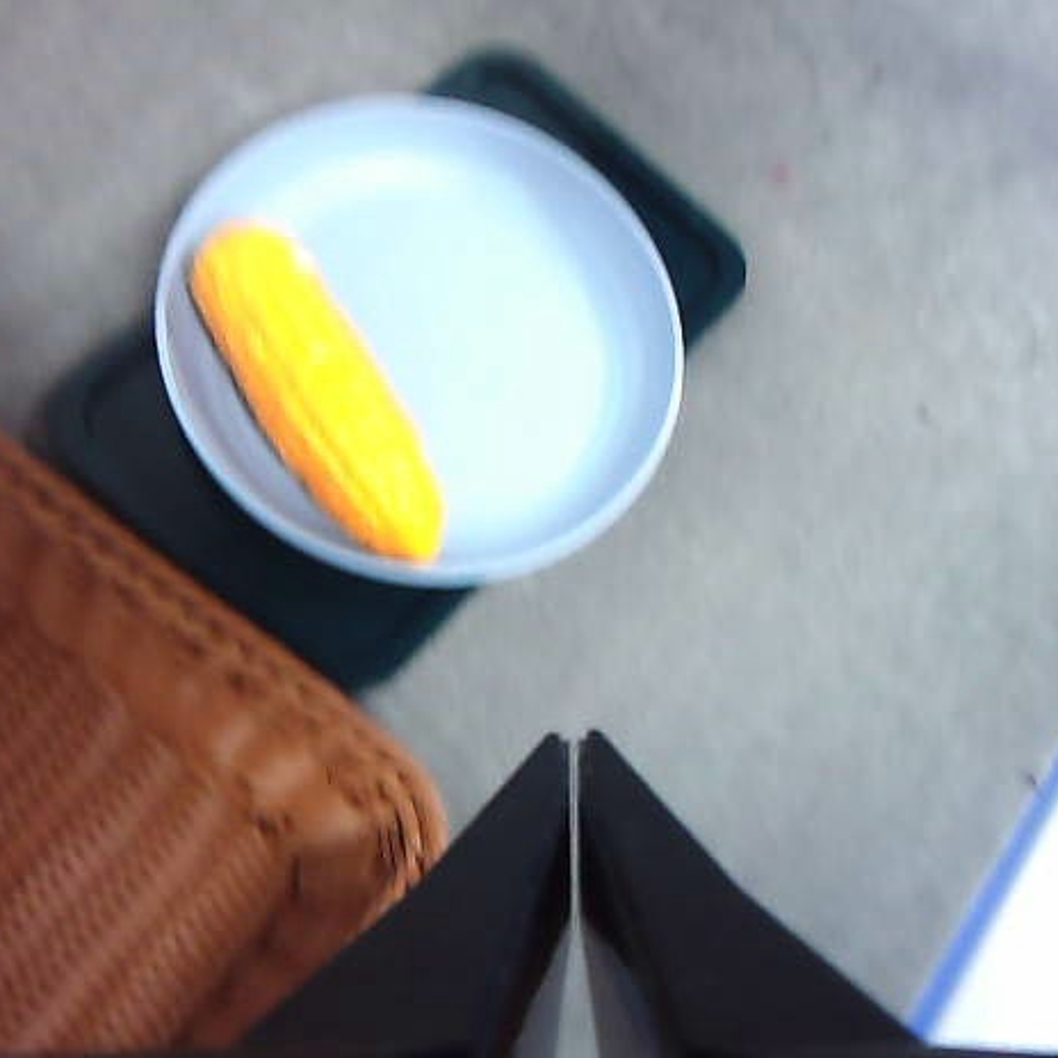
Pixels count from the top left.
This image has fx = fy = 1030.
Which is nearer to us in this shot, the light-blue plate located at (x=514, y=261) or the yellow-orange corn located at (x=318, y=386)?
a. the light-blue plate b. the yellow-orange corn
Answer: b
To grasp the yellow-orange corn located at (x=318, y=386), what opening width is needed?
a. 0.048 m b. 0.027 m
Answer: a
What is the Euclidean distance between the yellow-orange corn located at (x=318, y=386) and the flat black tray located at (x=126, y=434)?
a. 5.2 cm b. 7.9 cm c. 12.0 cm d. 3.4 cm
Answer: b
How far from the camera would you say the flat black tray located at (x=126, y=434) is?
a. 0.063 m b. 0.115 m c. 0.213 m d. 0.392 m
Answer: d
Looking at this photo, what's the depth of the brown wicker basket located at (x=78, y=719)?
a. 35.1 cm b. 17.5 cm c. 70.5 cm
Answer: a
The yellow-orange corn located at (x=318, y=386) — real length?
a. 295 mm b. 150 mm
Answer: b
